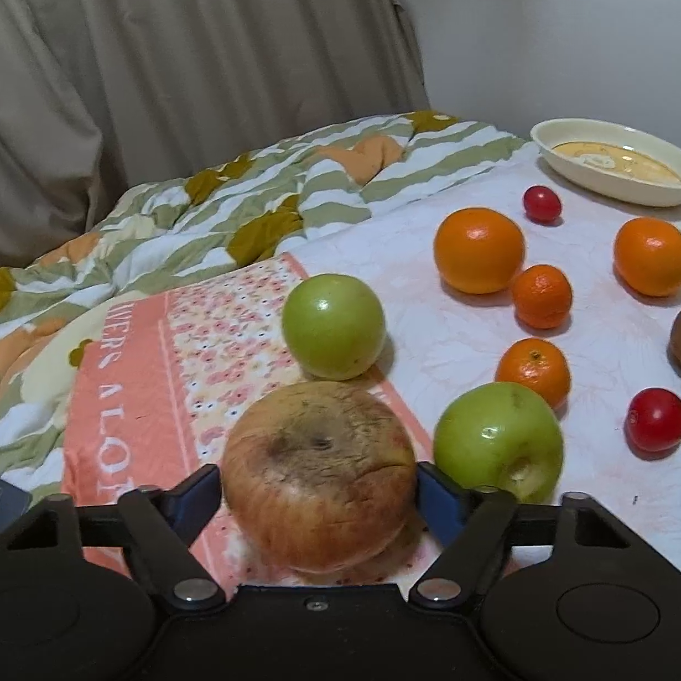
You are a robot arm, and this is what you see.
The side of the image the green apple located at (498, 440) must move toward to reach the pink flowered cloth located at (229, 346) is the left.
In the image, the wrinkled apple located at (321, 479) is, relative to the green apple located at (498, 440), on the left.
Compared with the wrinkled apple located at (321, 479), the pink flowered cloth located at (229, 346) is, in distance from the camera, farther.
